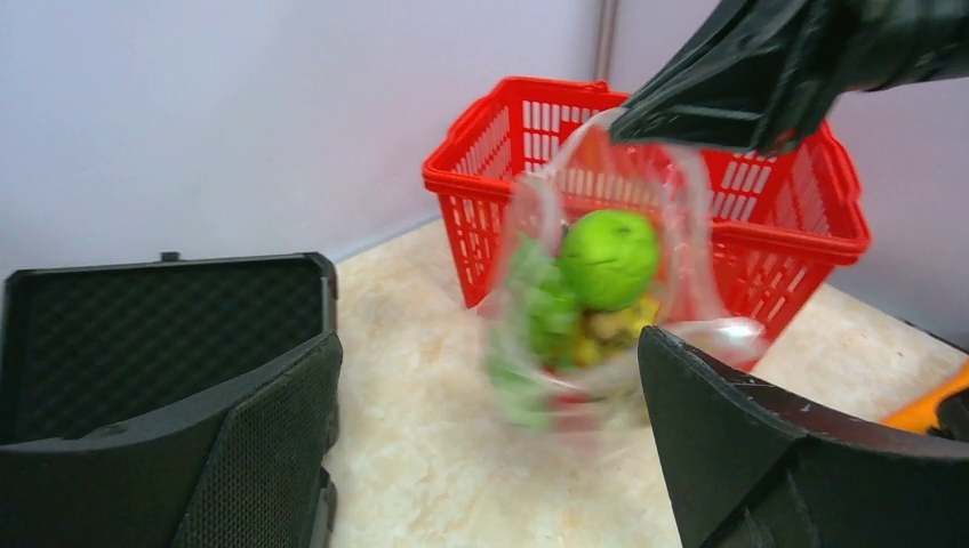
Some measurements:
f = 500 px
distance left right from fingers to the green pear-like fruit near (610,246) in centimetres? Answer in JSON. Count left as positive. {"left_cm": -7.1}
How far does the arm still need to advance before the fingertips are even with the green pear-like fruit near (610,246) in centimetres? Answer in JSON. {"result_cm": 12.5}
